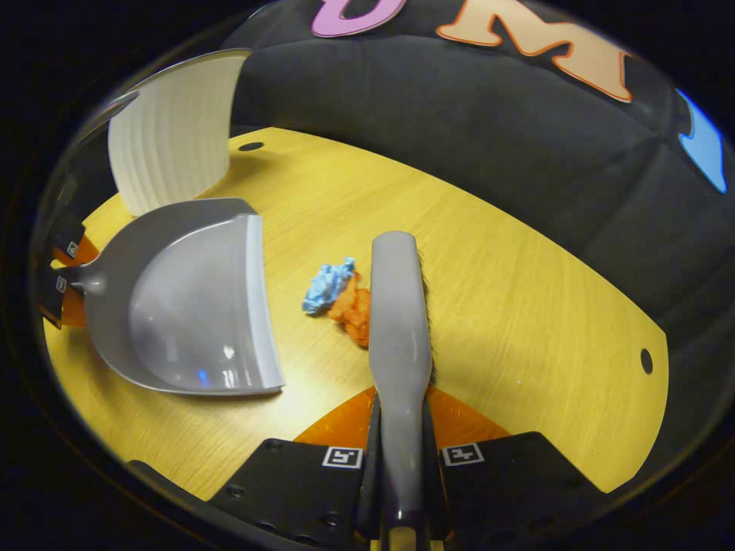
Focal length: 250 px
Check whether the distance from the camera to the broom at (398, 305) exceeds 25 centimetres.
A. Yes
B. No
B
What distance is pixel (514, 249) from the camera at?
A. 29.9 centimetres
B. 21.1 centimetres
A
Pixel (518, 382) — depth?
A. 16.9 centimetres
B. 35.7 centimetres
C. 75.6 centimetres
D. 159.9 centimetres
A
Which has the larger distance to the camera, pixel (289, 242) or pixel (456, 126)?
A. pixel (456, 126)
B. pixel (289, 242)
A
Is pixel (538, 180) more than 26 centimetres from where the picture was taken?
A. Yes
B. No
A
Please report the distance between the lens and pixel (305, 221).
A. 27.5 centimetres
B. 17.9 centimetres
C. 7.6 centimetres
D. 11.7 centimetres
A
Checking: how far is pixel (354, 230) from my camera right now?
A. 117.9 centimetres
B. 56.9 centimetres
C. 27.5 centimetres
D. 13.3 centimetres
C
